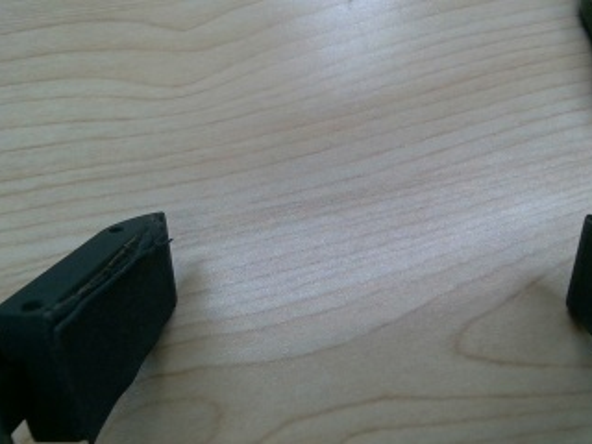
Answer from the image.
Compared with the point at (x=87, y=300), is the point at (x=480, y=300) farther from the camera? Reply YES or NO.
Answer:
YES.
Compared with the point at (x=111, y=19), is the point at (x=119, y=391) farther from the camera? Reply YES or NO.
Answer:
NO.
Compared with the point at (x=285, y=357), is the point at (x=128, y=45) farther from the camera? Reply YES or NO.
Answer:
YES.
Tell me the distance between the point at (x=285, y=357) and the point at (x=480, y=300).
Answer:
4.8 centimeters.
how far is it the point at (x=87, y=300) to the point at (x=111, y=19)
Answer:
11.8 centimeters.
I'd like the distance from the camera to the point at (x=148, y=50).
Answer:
13.5 centimeters.
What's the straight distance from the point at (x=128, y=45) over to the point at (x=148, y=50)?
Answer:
0.8 centimeters.
